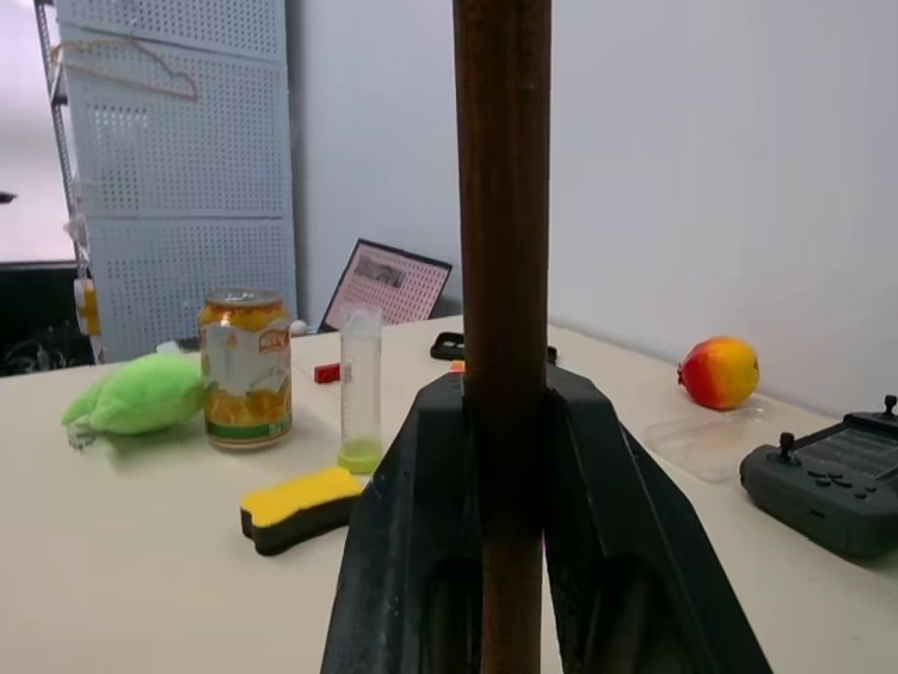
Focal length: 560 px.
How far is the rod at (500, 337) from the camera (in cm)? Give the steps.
True size ≈ 1.1 cm
Endpoints: (466, 337), (546, 337)
Size in the image = 546 - 466 = 80 px
Distance = focal length * true size / size in the image = 560 * 1.1 / 80 = 7.7 cm
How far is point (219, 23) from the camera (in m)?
1.192
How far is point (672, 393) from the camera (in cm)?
56.9
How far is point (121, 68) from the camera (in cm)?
111.8
